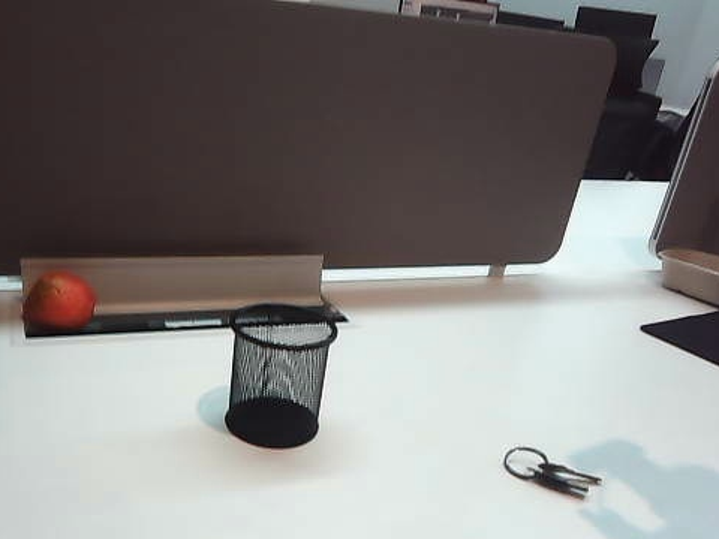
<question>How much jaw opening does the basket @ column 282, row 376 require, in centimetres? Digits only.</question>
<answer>7.9</answer>
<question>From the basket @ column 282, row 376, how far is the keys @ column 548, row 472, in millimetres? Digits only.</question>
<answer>239</answer>
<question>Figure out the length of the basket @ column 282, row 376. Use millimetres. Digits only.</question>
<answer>124</answer>
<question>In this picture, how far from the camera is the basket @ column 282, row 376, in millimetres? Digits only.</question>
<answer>547</answer>
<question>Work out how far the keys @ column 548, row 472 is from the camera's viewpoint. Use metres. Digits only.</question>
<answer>0.572</answer>
